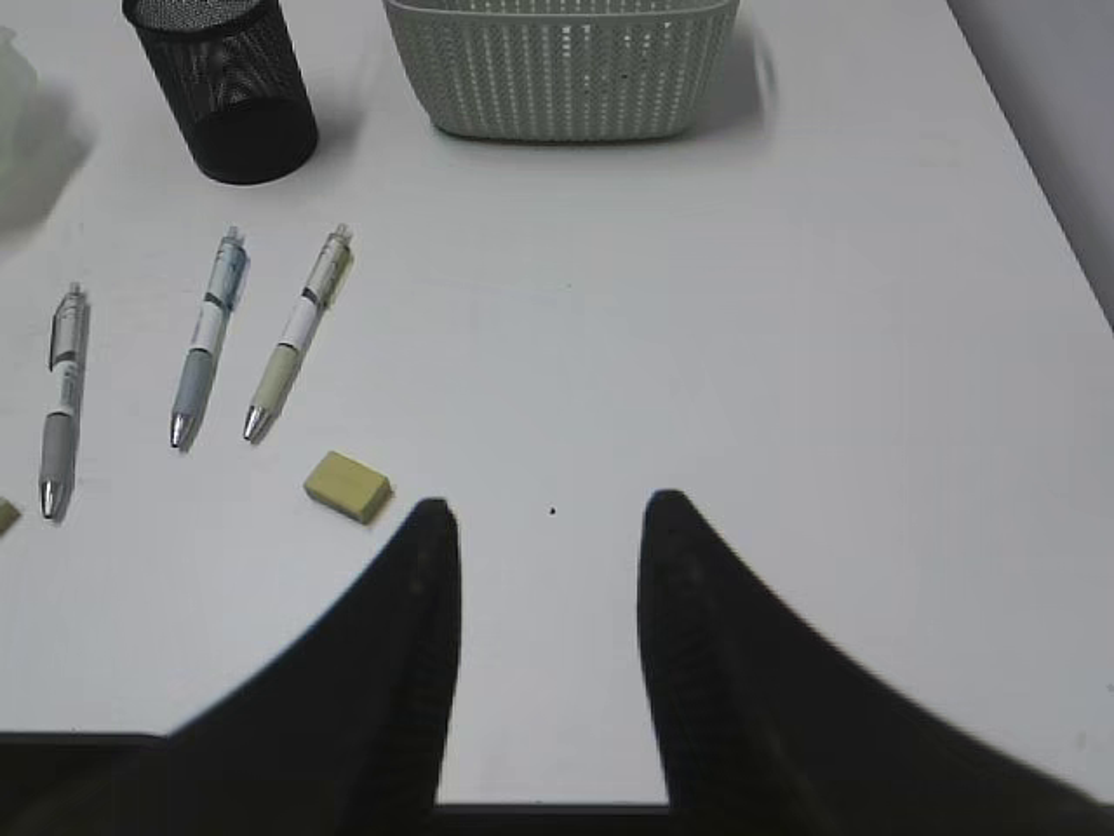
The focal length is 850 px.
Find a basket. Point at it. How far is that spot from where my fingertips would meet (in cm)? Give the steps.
Where the fingertips would meet: at (552, 565), depth ~ 12.1 cm
Basket: at (557, 70), depth ~ 48.0 cm
Forward = object depth - fingertip depth = 48.0 - 12.1 = 35.9 cm
Right of the fingertips ~ 0.0 cm
Down from the fingertips ~ -20.2 cm
Straight-line distance = sqrt(forward**2 + right**2 + down**2) = sqrt(35.9**2 + 0.0**2 + (-20.2)**2) = 41.2 cm
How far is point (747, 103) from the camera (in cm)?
55.1
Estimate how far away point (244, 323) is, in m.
0.45
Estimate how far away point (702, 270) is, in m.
0.46
